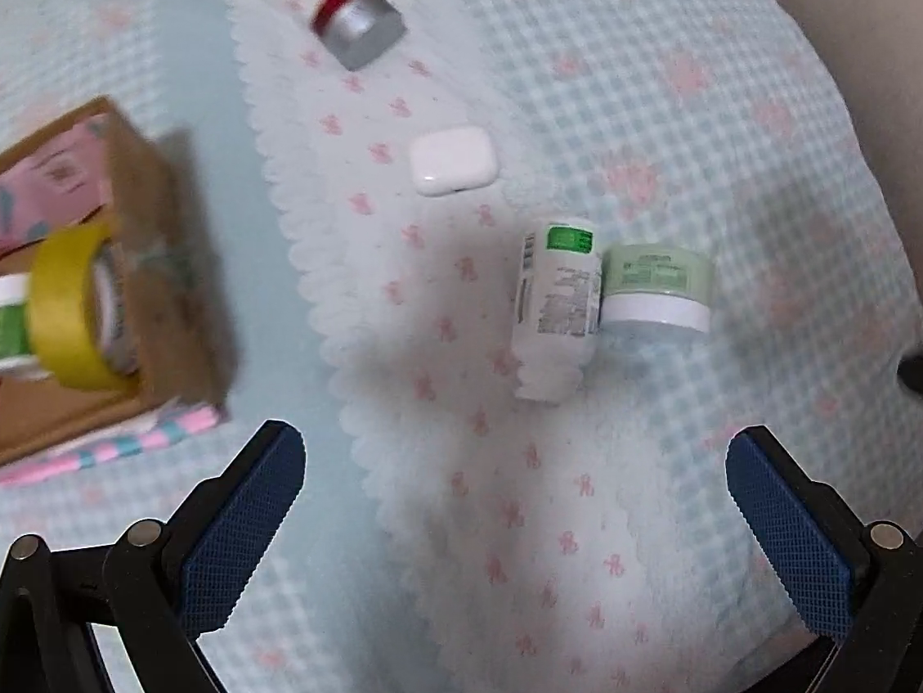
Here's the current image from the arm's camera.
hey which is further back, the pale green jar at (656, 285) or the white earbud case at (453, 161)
The white earbud case.
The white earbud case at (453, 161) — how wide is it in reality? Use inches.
2.2 in.
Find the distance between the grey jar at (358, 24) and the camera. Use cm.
28.8 cm.
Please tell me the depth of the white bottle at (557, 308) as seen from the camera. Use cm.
27.5 cm.
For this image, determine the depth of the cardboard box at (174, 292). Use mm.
236 mm.
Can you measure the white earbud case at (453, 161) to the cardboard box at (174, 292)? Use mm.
187 mm.
